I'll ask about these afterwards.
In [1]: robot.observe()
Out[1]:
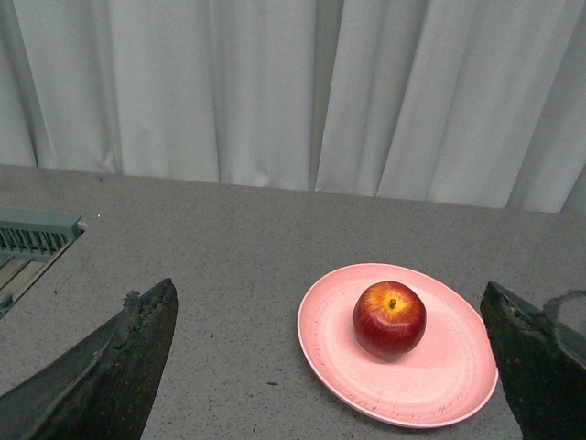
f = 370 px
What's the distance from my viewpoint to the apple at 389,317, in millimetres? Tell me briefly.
378 mm from the camera.
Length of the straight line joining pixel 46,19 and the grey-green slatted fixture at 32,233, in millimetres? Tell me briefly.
359 mm
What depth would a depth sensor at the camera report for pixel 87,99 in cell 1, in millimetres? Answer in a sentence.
The camera is 688 mm from pixel 87,99 in cell 1.
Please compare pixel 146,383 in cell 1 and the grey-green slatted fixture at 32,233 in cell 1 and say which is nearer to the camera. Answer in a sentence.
Pretty sure it's pixel 146,383 in cell 1.
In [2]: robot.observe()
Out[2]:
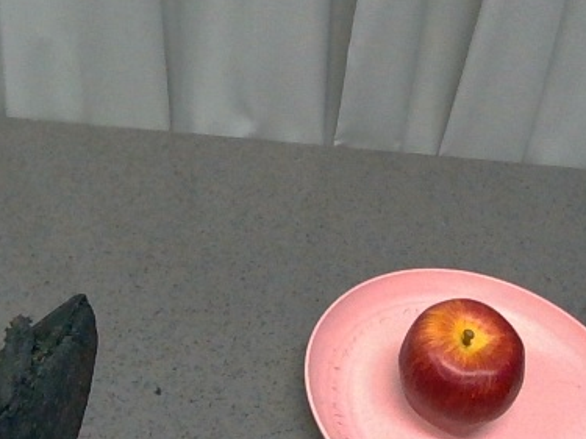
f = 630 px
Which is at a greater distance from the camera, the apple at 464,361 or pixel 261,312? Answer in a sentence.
Pixel 261,312 lies farther out.
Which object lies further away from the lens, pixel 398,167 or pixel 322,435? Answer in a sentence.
Pixel 398,167, it's more distant.
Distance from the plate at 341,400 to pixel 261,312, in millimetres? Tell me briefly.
Approximately 109 mm.
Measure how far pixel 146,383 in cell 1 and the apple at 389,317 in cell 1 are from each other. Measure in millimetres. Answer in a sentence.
The distance is about 330 mm.
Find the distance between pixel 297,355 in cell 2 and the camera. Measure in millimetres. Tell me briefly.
469 mm from the camera.
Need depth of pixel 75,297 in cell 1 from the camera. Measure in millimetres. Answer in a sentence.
It's roughly 468 mm from the lens.
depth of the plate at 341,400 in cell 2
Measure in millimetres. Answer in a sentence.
The camera is 427 mm from the plate at 341,400 in cell 2.
